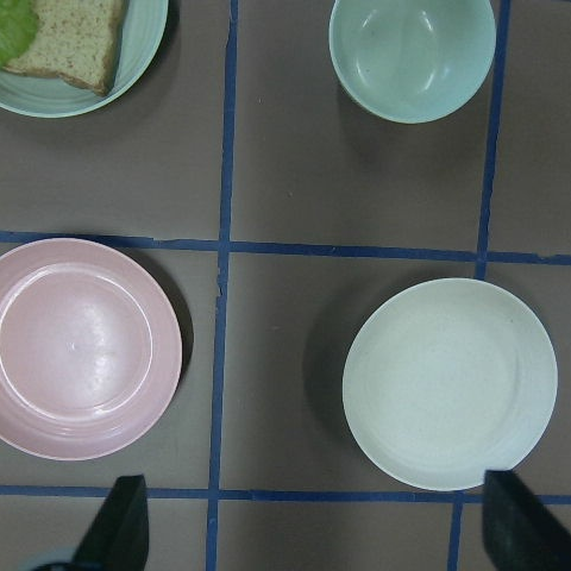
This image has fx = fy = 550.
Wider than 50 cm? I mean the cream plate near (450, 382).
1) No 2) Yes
1
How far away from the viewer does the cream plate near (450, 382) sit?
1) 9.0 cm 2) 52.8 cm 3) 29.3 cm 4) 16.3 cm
2
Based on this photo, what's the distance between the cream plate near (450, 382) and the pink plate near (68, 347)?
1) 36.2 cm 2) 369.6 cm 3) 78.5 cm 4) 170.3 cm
1
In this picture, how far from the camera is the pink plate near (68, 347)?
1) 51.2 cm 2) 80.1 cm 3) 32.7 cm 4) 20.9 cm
1
